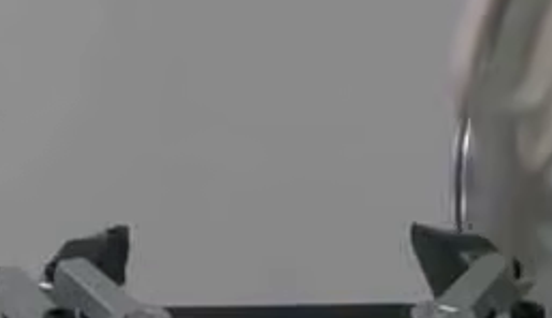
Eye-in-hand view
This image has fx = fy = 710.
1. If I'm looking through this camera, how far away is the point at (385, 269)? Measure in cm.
62.1 centimeters
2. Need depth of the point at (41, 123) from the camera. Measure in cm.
57.6 centimeters
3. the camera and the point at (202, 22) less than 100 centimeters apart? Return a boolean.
true
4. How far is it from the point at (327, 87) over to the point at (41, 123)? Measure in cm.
23.8 centimeters
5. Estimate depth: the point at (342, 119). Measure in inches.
23.2 inches
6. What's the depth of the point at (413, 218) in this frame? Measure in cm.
61.1 centimeters
